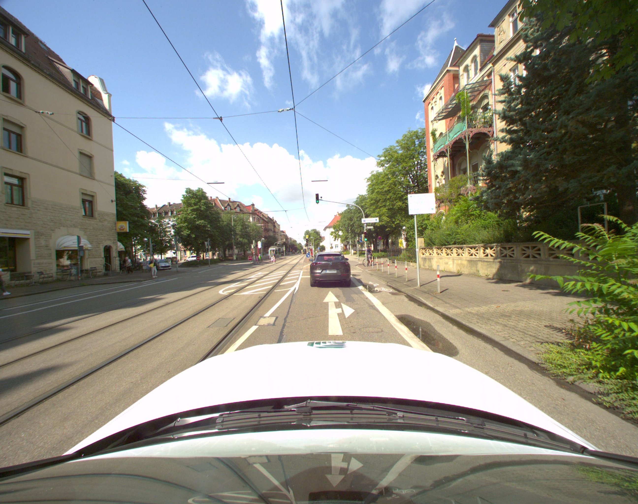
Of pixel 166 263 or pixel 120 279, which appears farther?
pixel 166 263

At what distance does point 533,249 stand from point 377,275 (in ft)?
23.0

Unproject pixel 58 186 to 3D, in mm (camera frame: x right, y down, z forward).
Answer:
(-20102, -4765, 18100)

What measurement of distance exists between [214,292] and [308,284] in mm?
3980

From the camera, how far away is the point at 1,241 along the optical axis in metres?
15.7

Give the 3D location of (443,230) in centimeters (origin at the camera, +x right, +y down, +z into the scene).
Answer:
(681, -110, 1349)

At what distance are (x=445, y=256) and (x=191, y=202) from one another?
4100 centimetres

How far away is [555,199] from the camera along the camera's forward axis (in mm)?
7436

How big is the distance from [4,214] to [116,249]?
8.84 meters

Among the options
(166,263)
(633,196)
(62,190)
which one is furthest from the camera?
(166,263)

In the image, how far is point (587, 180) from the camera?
4.97m

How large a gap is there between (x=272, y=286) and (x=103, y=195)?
22.4 meters

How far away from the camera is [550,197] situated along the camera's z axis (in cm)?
649

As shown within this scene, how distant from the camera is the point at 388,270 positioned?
1542cm

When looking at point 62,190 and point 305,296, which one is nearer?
point 305,296

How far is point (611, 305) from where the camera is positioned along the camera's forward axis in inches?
100

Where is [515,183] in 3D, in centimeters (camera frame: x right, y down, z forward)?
(513, -178, 639)

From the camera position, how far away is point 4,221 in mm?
14731

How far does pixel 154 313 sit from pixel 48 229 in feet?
62.4

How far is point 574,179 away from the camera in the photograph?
206 inches

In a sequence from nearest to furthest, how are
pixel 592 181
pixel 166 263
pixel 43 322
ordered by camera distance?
pixel 592 181 < pixel 43 322 < pixel 166 263

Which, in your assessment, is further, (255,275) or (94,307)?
(255,275)

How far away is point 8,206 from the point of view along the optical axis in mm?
14993
